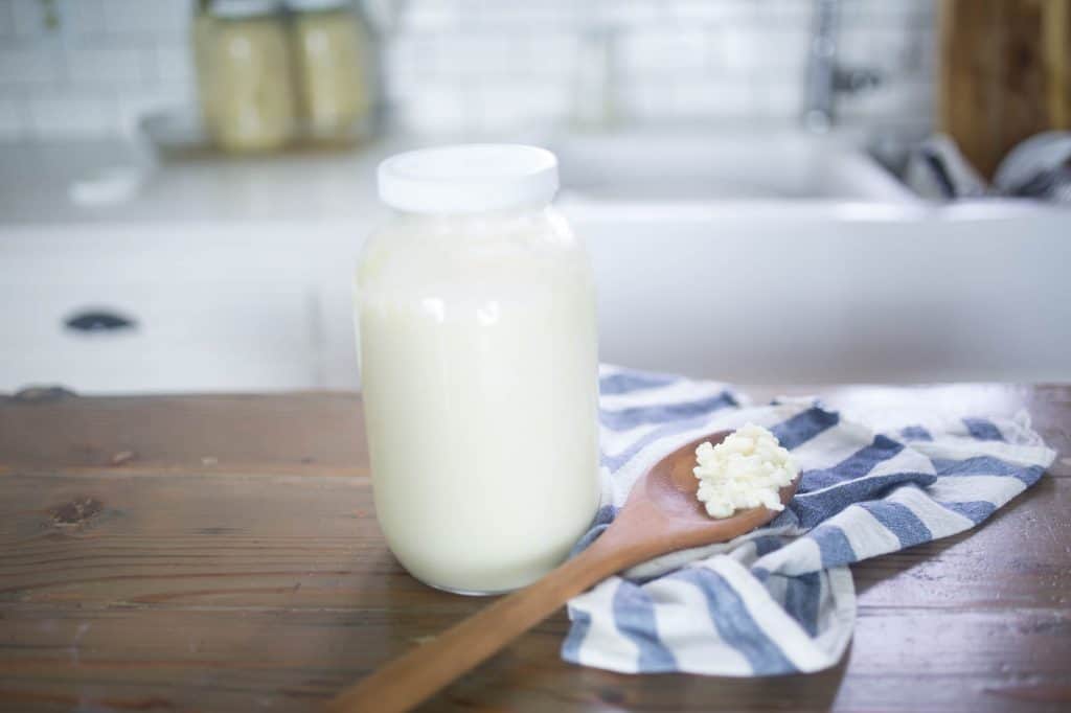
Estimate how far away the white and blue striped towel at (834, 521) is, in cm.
69.2
